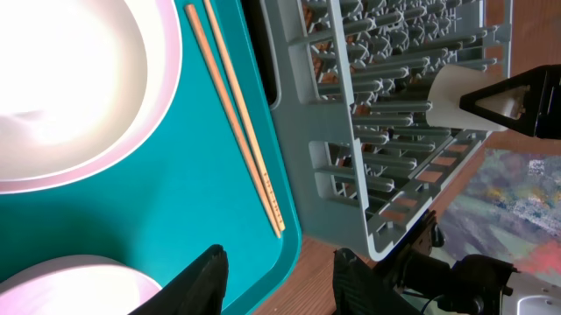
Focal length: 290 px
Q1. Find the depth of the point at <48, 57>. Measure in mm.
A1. Its depth is about 171 mm.

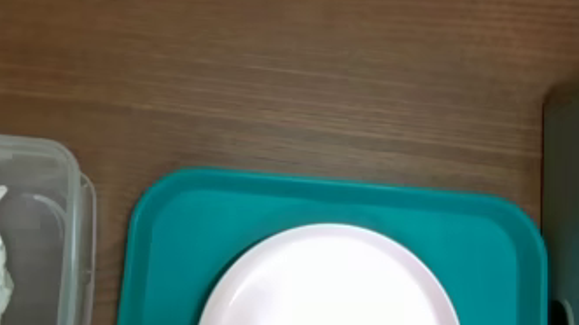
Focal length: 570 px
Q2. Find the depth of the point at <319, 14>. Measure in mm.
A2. Its depth is about 458 mm.

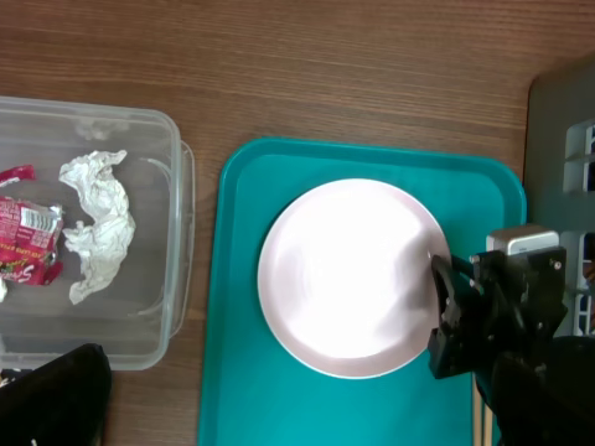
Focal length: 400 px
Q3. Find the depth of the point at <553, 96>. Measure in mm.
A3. Its depth is about 383 mm.

